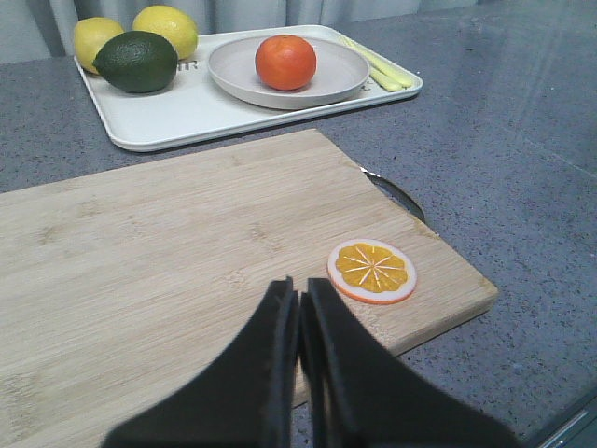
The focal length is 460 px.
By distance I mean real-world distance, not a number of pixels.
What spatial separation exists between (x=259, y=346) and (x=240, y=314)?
19.6 centimetres

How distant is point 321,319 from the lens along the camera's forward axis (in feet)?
0.32

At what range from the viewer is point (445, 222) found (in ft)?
1.24

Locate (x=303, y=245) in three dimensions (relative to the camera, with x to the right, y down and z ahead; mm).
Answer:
(3, 30, 324)

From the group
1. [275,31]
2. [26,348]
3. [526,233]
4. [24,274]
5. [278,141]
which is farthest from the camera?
[275,31]

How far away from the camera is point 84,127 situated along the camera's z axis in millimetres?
467

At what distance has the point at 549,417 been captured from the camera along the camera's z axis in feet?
0.82

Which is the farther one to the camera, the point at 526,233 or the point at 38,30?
the point at 38,30

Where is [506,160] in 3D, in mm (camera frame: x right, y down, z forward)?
(208, -43, 461)

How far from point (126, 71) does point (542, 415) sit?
47.4 cm

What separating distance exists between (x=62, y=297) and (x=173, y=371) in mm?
88

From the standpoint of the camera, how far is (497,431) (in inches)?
2.34

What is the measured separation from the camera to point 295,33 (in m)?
0.72

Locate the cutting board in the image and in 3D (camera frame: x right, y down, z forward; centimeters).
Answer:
(168, 252), at (-8.9, 3.3, 31.1)

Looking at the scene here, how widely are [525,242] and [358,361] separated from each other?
0.33 m

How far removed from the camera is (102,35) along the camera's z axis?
528 mm

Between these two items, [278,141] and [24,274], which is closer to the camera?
[24,274]

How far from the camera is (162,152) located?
17.23 inches
